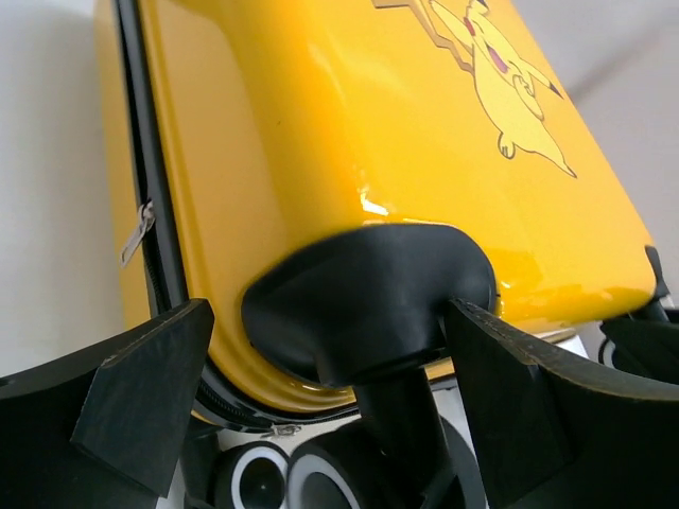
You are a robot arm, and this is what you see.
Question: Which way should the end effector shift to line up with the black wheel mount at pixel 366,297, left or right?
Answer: right

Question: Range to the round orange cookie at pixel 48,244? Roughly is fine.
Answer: can't see any round orange cookie

